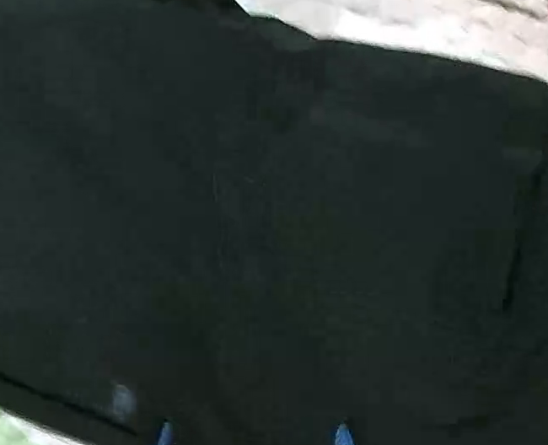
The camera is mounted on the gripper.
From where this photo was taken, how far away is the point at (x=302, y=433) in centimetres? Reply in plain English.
The point at (x=302, y=433) lies at roughly 15.2 centimetres from the camera.
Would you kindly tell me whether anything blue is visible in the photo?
Yes, there is.
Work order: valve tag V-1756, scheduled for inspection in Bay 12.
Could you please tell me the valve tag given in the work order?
V-1756
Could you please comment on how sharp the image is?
It is rather soft and blurry.
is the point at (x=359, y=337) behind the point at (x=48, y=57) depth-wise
no
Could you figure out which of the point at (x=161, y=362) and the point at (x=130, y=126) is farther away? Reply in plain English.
Between the point at (x=161, y=362) and the point at (x=130, y=126), the greater distance from the camera belongs to the point at (x=130, y=126).
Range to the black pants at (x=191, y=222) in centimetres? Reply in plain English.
The image puts the black pants at (x=191, y=222) at a depth of 18.2 centimetres.
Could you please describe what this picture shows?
A dark, nearly black piece of fabric that looks like a garment is spread over a pale surface, with two blue tips visible at the bottom edge.
